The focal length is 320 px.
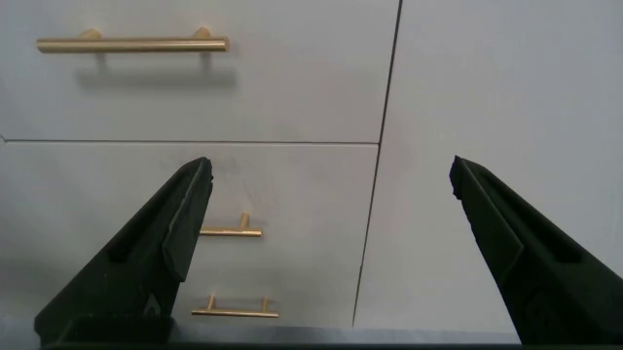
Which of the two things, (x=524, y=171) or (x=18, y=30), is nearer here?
(x=18, y=30)

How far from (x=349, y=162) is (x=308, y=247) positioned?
16.9 cm

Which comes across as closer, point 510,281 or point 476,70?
point 510,281

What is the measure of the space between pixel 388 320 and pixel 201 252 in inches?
15.78

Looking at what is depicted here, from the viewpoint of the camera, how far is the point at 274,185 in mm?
377

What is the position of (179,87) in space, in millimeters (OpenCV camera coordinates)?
(-119, -80, 291)

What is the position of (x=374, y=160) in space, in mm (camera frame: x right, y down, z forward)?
(70, -15, 350)

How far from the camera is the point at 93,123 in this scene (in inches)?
12.52

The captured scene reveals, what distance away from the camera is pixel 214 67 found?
0.909ft

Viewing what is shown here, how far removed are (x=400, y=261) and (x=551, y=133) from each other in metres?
0.263

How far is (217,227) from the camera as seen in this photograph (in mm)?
432

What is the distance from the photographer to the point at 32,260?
1.682 ft

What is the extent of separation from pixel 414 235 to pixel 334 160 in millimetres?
180

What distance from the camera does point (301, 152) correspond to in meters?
0.342

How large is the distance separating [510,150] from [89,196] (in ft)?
1.621

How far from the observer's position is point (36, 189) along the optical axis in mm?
385

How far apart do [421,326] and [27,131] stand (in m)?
0.713

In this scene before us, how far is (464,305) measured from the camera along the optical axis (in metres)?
0.590

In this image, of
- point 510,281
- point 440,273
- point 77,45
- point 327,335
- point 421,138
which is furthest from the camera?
point 327,335

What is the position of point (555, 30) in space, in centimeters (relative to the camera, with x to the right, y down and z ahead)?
(19.5, -11.5, 25.2)

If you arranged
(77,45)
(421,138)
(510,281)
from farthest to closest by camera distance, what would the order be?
(421,138), (77,45), (510,281)

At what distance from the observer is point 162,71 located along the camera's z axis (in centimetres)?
28.0
